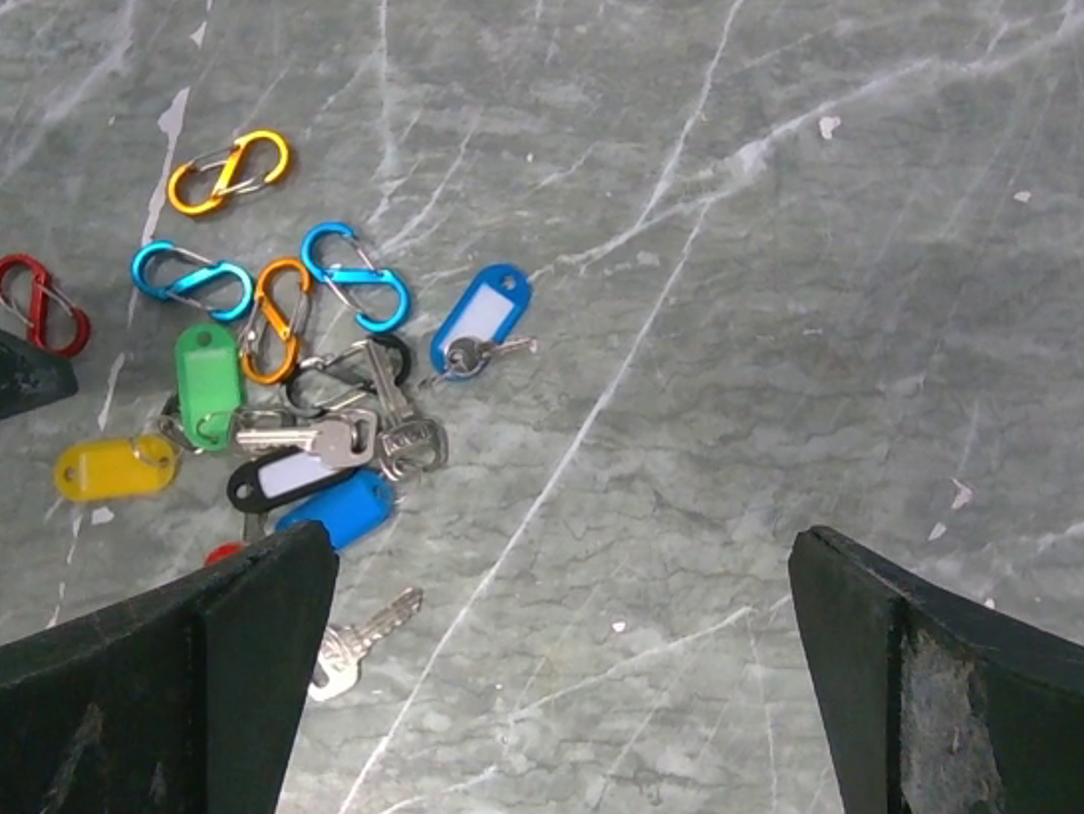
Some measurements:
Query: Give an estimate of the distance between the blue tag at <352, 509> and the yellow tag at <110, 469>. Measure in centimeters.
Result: Straight line: 9.9 cm.
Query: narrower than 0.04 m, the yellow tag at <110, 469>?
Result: yes
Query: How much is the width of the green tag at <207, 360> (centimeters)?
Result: Approximately 2.3 cm.
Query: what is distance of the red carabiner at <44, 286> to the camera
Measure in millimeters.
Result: Maybe 309 mm.
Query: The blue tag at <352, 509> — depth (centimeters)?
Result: It's 28.5 cm away.
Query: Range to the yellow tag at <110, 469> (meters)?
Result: Roughly 0.296 m from the viewpoint.
